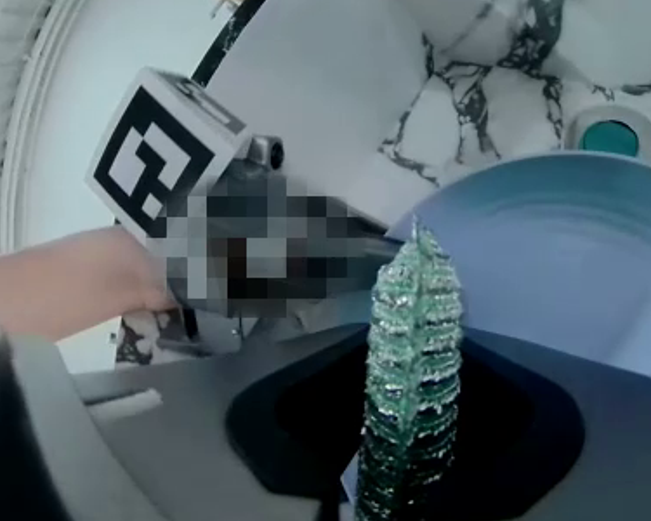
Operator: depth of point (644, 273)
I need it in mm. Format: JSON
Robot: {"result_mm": 65}
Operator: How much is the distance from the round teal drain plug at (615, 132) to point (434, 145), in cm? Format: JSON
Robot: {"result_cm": 14.3}
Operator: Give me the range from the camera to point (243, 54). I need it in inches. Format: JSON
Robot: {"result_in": 6.6}
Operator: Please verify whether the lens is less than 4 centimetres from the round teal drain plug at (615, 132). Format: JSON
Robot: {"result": false}
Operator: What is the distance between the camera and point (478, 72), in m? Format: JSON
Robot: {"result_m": 0.168}
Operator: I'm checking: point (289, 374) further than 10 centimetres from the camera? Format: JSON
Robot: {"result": false}
